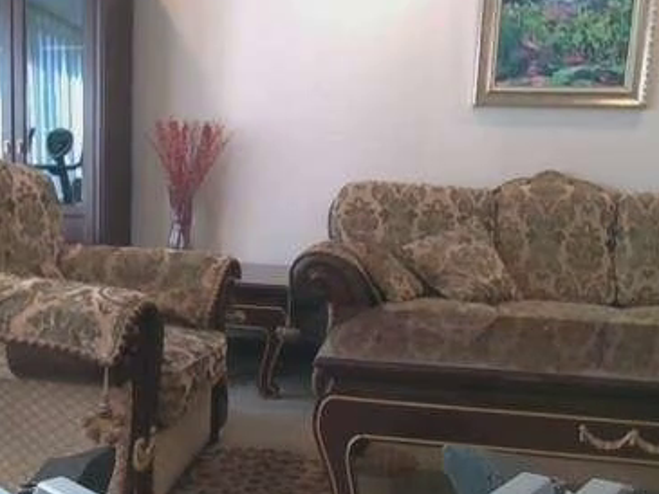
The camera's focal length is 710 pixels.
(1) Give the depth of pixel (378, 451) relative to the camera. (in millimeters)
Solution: 2504 mm
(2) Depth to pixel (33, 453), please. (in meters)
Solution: 1.593 m
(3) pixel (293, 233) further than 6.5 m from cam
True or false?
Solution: False
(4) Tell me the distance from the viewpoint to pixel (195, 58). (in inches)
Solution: 149.6 in
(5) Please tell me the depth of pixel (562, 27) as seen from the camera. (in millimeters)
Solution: 3646 mm
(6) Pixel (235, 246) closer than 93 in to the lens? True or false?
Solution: False
